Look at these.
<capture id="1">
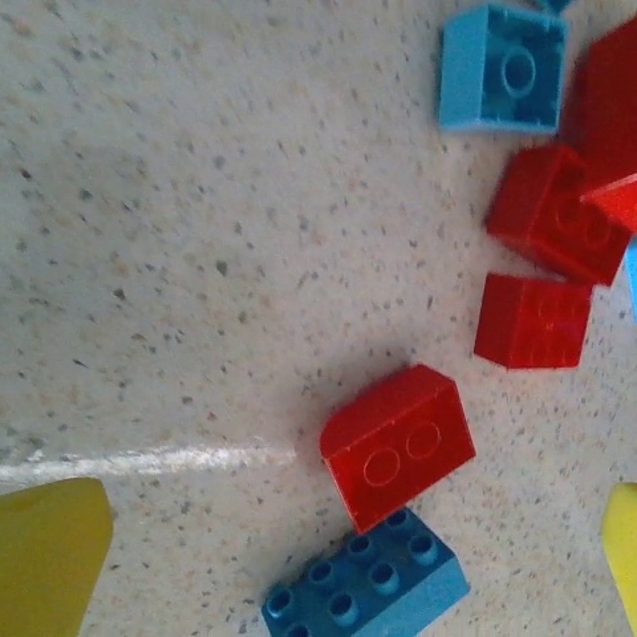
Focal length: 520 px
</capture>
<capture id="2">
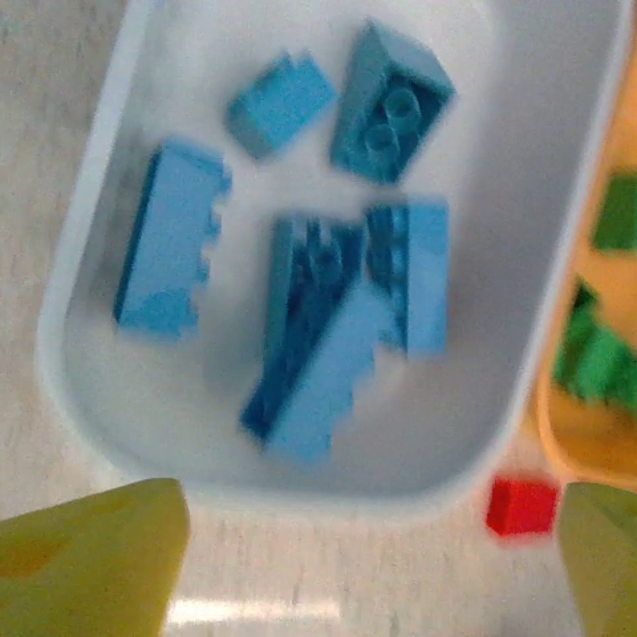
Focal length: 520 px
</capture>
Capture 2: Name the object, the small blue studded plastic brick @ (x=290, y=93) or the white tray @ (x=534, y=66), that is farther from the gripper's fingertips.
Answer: white tray
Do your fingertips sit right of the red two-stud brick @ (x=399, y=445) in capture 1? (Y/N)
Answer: N
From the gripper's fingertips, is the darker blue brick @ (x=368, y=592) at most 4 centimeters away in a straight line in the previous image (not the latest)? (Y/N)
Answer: N
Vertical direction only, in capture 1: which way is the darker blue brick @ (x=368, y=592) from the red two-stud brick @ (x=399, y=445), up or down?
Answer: down
